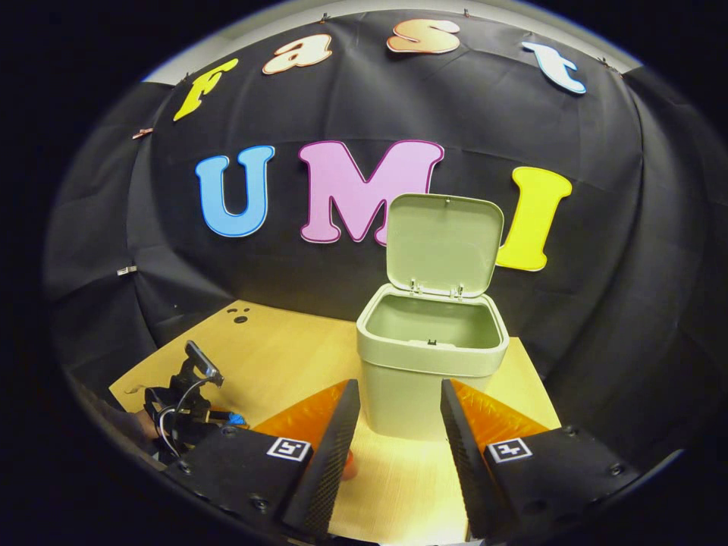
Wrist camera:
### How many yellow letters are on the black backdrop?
There are two yellow letters.

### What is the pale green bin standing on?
a wooden table

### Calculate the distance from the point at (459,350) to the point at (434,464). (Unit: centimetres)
Around 28.0 cm, point to point.

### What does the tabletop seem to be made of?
light wood

